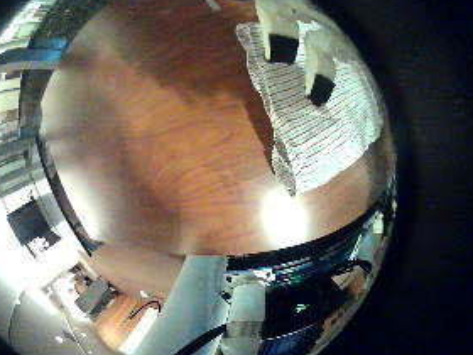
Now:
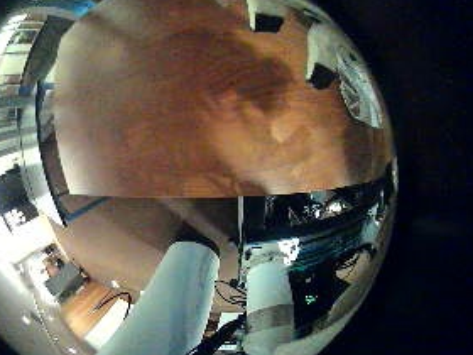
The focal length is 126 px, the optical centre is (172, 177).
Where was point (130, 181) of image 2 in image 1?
[131, 241]
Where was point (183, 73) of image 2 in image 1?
[141, 179]
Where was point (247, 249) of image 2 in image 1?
[227, 276]
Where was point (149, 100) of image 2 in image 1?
[126, 196]
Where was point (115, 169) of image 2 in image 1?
[119, 233]
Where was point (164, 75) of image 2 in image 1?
[129, 179]
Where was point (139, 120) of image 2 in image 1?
[124, 208]
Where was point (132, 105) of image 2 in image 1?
[116, 197]
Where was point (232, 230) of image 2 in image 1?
hidden
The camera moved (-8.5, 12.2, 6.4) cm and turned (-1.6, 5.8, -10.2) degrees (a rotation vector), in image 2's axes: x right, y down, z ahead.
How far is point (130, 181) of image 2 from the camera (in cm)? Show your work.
Match in image 1: (131, 241)
Lens distortion: too large to triangulate
Depth by eye ~ 21.5 cm
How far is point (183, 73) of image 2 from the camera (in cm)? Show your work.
Match in image 1: (141, 179)
Lens distortion: too large to triangulate
Depth by eye ~ 13.5 cm
